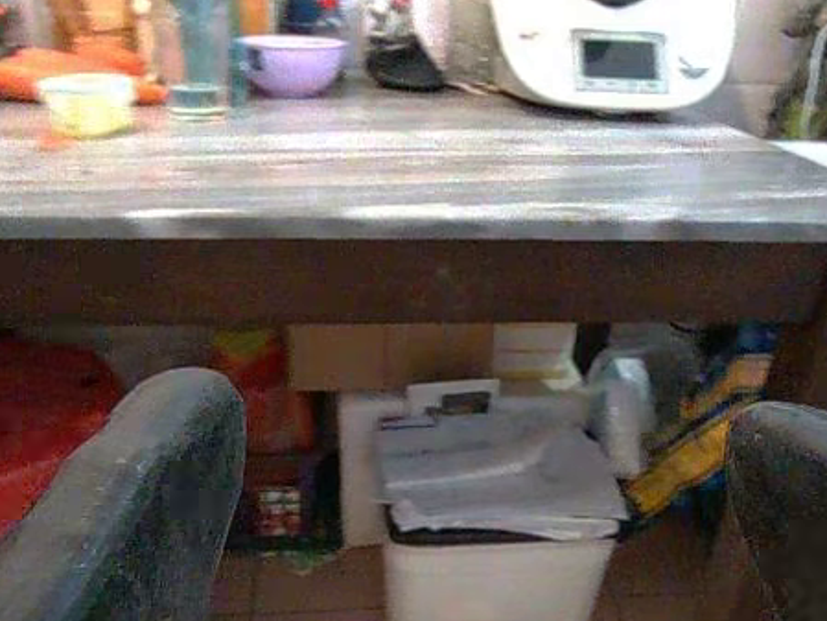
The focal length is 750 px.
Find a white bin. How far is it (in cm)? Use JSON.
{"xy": [531, 592], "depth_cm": 100.1}
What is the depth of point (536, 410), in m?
1.10
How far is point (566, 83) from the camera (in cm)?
83.9
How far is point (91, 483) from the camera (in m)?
0.07
